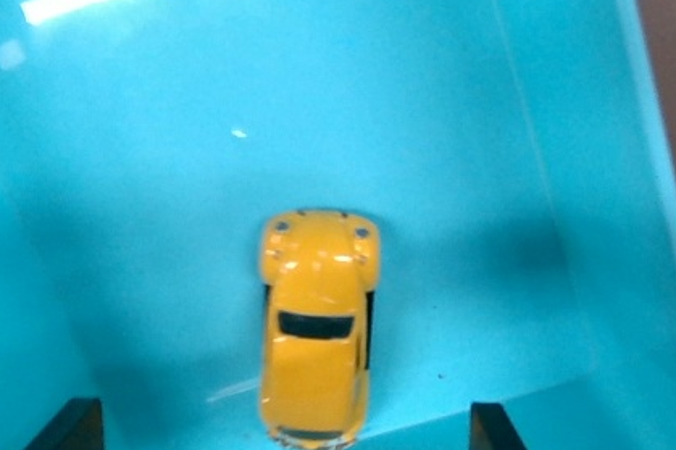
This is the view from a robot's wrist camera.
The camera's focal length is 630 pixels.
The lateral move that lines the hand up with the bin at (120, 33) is 7.2 cm left.
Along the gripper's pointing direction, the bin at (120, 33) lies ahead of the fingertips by 9.6 cm.
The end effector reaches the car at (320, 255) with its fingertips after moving 0.7 cm right, 2.5 cm up and 8.2 cm forward.
